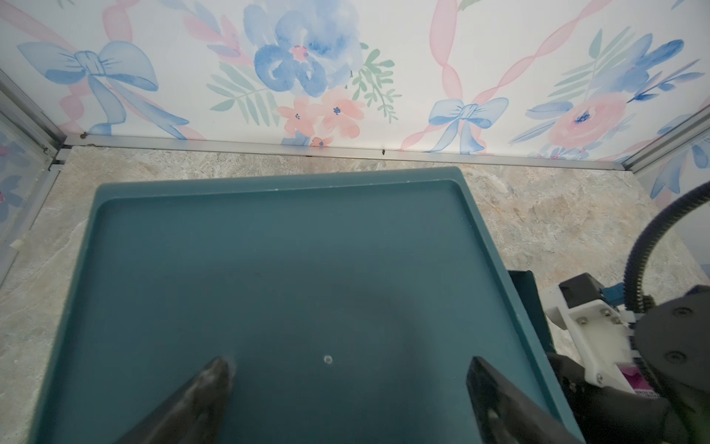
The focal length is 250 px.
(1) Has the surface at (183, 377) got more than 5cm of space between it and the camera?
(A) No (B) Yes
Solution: (B) Yes
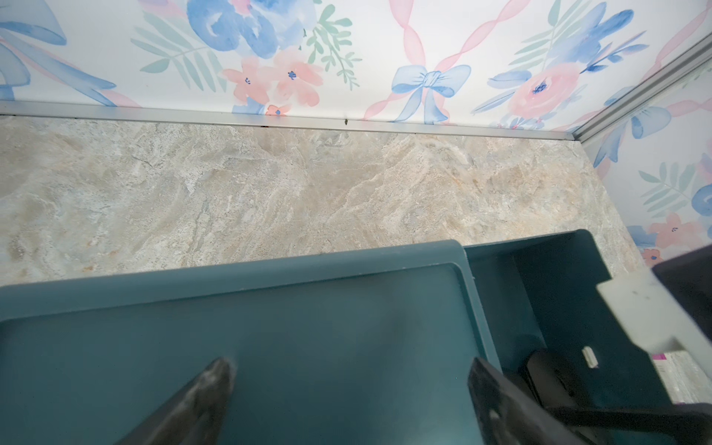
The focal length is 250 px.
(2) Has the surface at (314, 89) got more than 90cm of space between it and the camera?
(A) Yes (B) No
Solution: (B) No
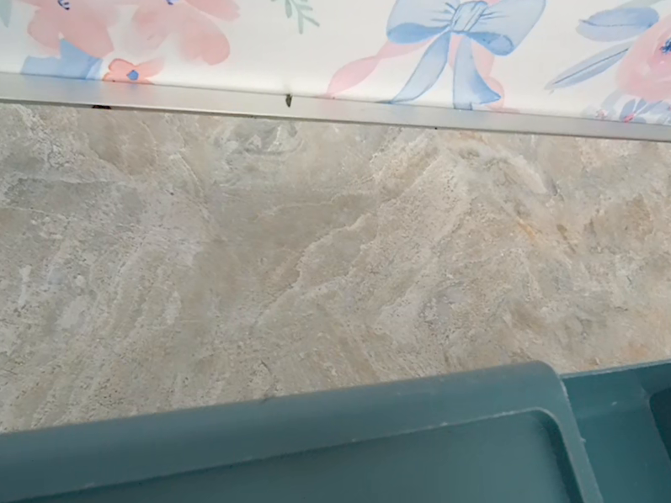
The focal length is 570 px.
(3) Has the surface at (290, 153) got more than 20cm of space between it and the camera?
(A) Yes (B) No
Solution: (A) Yes
